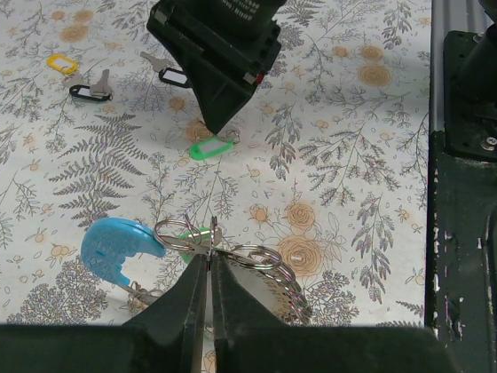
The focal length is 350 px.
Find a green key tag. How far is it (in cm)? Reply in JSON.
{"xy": [210, 146], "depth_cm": 36.8}
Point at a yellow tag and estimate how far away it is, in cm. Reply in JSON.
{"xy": [63, 64], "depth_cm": 44.2}
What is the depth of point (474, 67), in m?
0.35
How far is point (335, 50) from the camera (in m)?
0.44
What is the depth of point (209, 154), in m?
0.36
